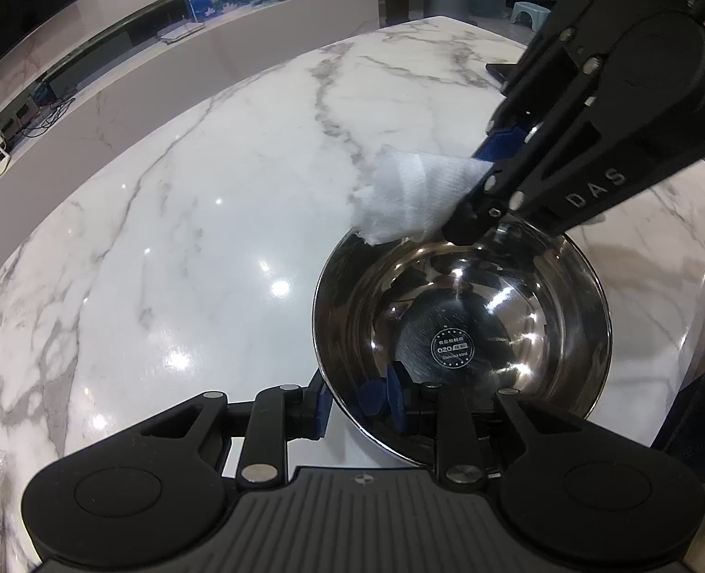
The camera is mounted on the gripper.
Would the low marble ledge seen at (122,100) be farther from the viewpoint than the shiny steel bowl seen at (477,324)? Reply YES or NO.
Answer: YES
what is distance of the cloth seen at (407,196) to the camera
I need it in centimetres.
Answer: about 14.1 cm
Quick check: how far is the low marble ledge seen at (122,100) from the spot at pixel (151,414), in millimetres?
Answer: about 1278 mm
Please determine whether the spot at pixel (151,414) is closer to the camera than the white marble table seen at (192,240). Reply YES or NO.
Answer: YES
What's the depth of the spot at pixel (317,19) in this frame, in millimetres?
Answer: about 1164 mm
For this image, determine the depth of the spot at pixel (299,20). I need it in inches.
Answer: about 44.3 in
